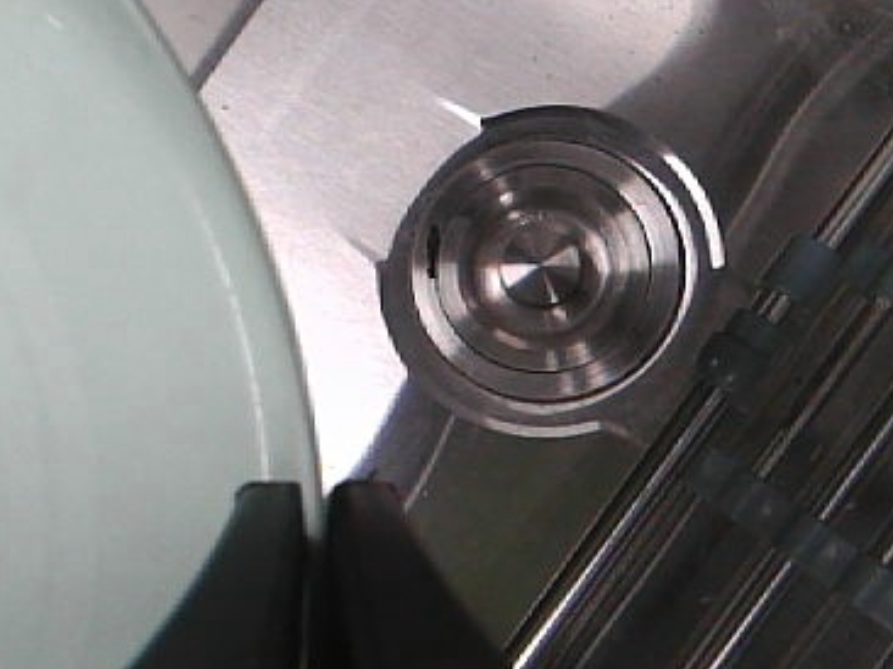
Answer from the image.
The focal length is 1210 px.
What gripper opening do I need for the round metal drain at column 552, row 252? Tell me briefly. Best guess: 11.8 centimeters.
how far away is the round metal drain at column 552, row 252 from the camera in this shot
Tell me briefly. Depth: 49.8 centimeters.
